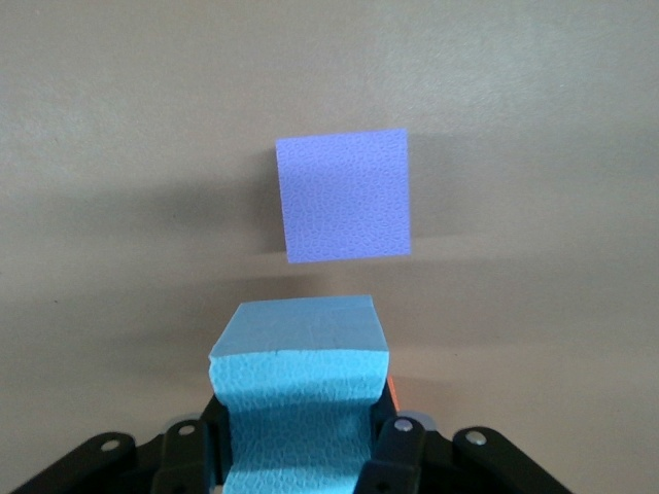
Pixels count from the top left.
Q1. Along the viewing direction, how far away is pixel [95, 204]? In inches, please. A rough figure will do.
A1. 10 in.

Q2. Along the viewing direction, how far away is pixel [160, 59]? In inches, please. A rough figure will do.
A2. 9 in.

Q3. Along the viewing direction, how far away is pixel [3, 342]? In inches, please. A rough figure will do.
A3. 11 in.

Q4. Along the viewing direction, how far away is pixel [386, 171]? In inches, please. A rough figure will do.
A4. 7 in.

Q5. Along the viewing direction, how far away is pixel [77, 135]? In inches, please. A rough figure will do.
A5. 9 in.

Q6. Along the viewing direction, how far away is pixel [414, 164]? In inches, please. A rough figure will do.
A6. 9 in.

